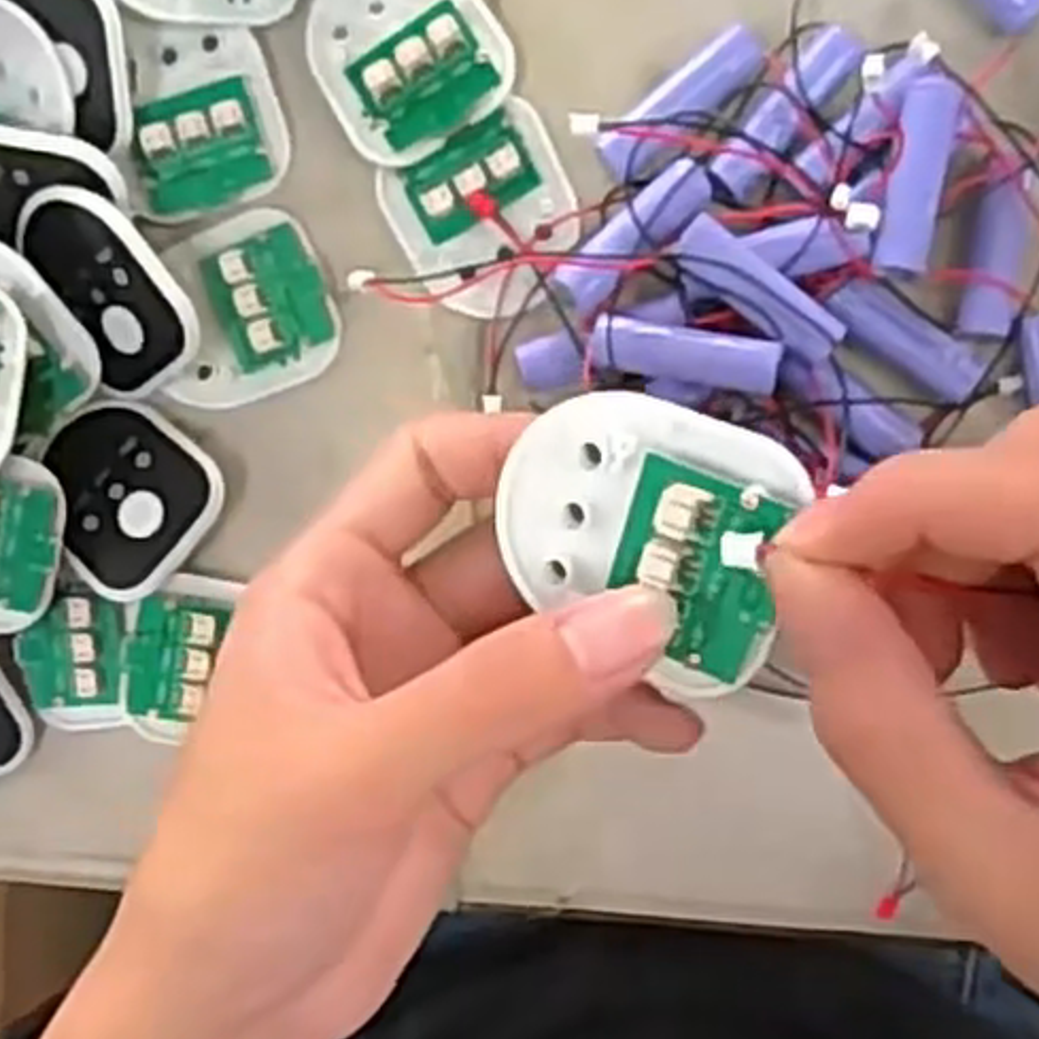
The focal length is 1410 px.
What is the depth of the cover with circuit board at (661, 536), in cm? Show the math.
Opposite edges: (493, 503), (775, 605)
Real span ≈ 5.4 cm
Span in the image = √((775 − 493)² + (605 − 503)²) = 300 px
Distance = focal length × real span ÷ span in the image = 1410 × 5.4 ÷ 300 = 25.4 cm
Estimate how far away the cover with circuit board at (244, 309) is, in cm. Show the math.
Opposite edges: (254, 208), (254, 404)
Real span ≈ 5.6 cm
Span in the image = 404 − 208 = 196 px
Distance = focal length × real span ÷ span in the image = 1410 × 5.6 ÷ 196 = 40.3 cm
